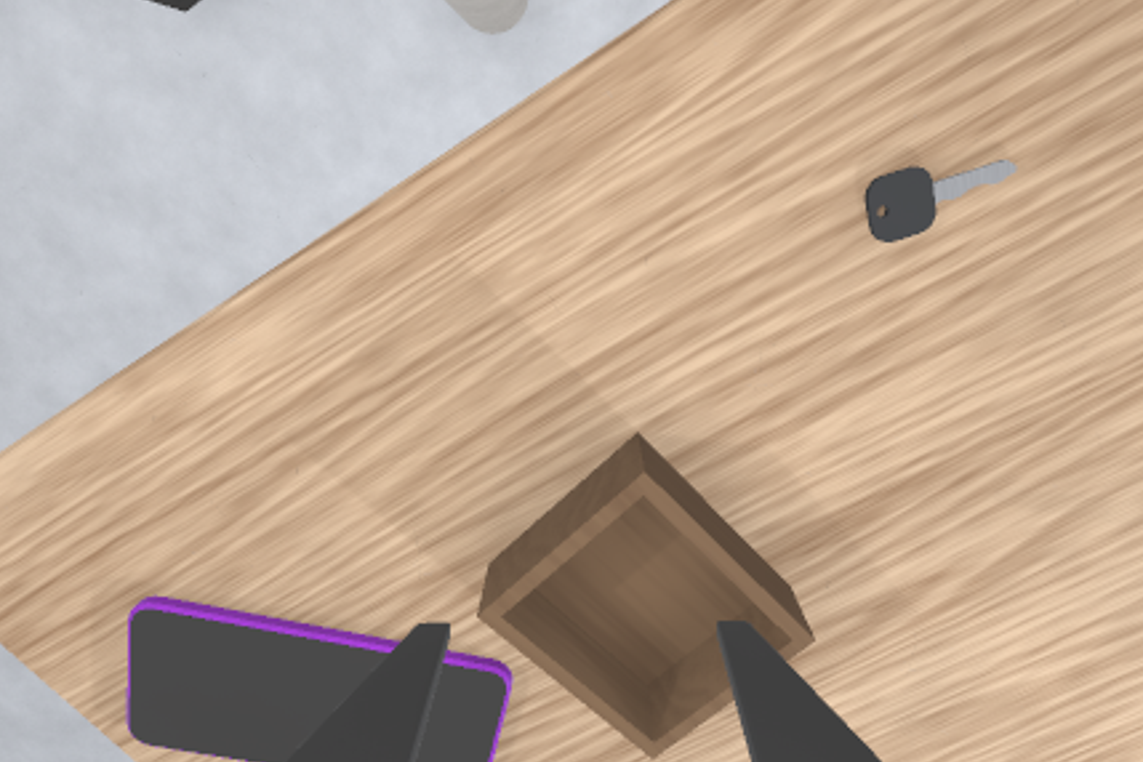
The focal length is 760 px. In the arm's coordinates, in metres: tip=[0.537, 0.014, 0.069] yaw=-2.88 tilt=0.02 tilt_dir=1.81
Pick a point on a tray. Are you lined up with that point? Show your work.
Tray: at (638, 598)
Where the gripper would land: (584, 430)
Gap right in the picture ≈ 0.022 m
Gap up in the picture ≈ -0.075 m
Picture right, in the arm's axes = (cos(yaw), sin(yaw)) = (cos(-2.88), sin(-2.88)) = (-0.966, -0.259)
Picture up, in the arm's axes = (-sin(yaw), cos(yaw)) = (0.259, -0.966)
Move = gap right · picture right + gap up · picture up = 0.022 · (-0.966, -0.259) + (-0.075) · (0.259, -0.966) = (-0.041, 0.067) m
Target = tip + move = (0.537, 0.014) + (-0.041, 0.067) = (0.496, 0.081) m
Distance to move = √((-0.041)² + 0.067²) = 0.079 m
Lined up (within 0.02 m)? 0.079 ≥ 0.02, so no
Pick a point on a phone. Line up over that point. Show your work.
Phone: at (289, 688)
Where the gripper would land: (584, 430)
Gap right in the picture ≈ -0.129 m
Gap up in the picture ≈ -0.117 m
Picture right, in the arm's axes = (cos(yaw), sin(yaw)) = (cos(-2.88), sin(-2.88)) = (-0.966, -0.259)
Picture up, in the arm's axes = (-sin(yaw), cos(yaw)) = (0.259, -0.966)
Move = gap right · picture right + gap up · picture up = -0.129 · (-0.966, -0.259) + (-0.117) · (0.259, -0.966) = (0.094, 0.146) m
Target = tip + move = (0.537, 0.014) + (0.094, 0.146) = (0.631, 0.160) m
Distance to move = √(0.094² + 0.146²) = 0.174 m
Lined up already (within 0.02 m)? 0.174 ≥ 0.02, so no
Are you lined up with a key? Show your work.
Key: at (920, 198)
Where the gripper would land: (584, 430)
Gap right in the picture ≈ 0.116 m
Gap up in the picture ≈ 0.086 m
Picture right, in the arm's axes = (cos(yaw), sin(yaw)) = (cos(-2.88), sin(-2.88)) = (-0.966, -0.259)
Picture up, in the arm's axes = (-sin(yaw), cos(yaw)) = (0.259, -0.966)
Move = gap right · picture right + gap up · picture up = 0.116 · (-0.966, -0.259) + 0.086 · (0.259, -0.966) = (-0.090, -0.113) m
Target = tip + move = (0.537, 0.014) + (-0.090, -0.113) = (0.447, -0.099) m
Distance to move = √((-0.090)² + (-0.113)²) = 0.144 m
Lined up (within 0.02 m)? 0.144 ≥ 0.02, so no
